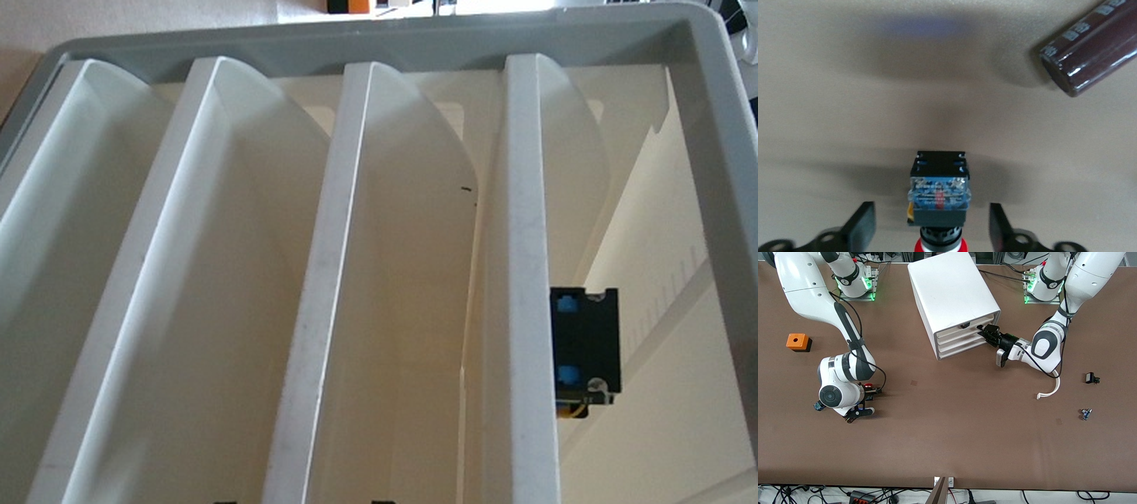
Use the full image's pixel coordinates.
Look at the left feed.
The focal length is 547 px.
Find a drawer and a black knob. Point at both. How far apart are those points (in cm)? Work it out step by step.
Drawer: pixel (308, 403), depth ~ 16.2 cm
Black knob: pixel (586, 344), depth ~ 16.3 cm
Gap across the image ~ 8.5 cm
Depth gap = 16.3 - 16.2 = 0.1 cm
Total distance = sqrt(gap across the image**2 + depth gap**2) = sqrt(8.5**2 + 0.1**2) = 8.5 cm
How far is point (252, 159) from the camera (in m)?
0.263
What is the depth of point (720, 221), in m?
0.172
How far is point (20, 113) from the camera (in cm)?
23.2
